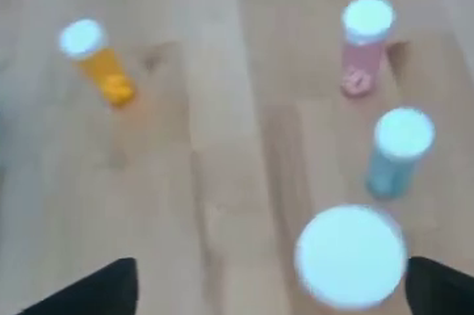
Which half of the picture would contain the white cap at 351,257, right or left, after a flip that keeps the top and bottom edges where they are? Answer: left
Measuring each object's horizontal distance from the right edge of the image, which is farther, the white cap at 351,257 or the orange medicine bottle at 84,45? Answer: the orange medicine bottle
